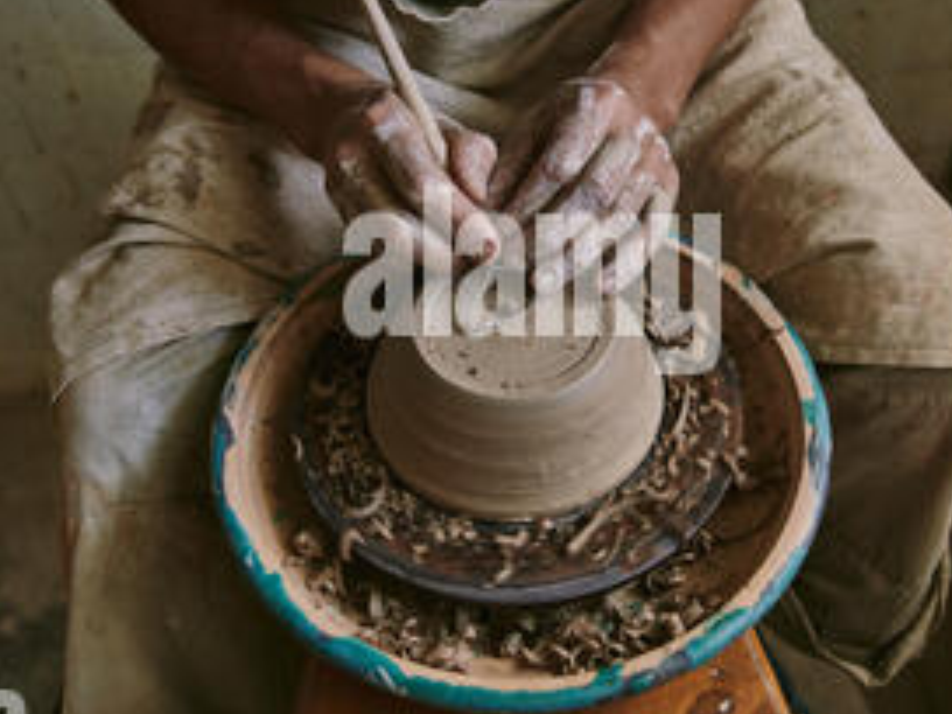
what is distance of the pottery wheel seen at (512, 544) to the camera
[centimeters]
About 83.9 centimeters.
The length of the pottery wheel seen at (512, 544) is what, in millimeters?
Roughly 280 millimeters at its longest.
